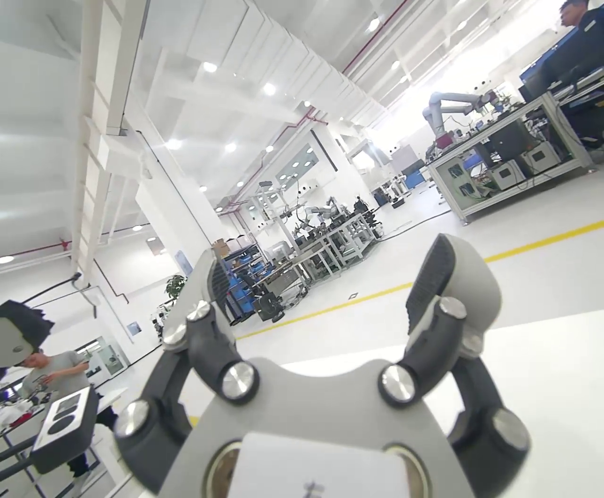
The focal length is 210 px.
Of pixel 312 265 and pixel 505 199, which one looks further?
pixel 312 265

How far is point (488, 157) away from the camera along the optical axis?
8.927 feet

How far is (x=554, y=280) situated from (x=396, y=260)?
1915mm

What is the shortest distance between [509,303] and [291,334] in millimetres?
2331

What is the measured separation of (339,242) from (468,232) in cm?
266.5

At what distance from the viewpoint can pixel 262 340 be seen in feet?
10.420

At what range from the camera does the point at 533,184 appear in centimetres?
225.2

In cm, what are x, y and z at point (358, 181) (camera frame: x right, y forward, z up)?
(148.8, 820.8, 202.1)

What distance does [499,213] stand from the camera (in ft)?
7.964

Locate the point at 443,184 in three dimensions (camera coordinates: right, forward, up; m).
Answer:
(1.630, 2.764, 0.647)

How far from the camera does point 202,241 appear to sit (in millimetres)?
5582

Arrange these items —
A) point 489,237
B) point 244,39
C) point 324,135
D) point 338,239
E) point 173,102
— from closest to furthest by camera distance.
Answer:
point 489,237, point 338,239, point 244,39, point 173,102, point 324,135

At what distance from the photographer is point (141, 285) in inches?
272.63

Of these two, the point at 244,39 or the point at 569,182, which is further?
the point at 244,39

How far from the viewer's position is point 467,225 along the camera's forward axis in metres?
2.687

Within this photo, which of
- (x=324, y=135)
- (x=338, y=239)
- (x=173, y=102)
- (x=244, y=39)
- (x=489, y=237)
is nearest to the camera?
(x=489, y=237)

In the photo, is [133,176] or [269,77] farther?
[269,77]

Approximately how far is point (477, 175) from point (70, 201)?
1057.5 centimetres

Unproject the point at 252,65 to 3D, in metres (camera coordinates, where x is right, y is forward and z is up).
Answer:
(-2.021, 6.293, 5.014)

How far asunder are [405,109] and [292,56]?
13.926 ft

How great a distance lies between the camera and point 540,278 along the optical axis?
1264 millimetres

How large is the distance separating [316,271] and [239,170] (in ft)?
21.453

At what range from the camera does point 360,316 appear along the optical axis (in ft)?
7.068
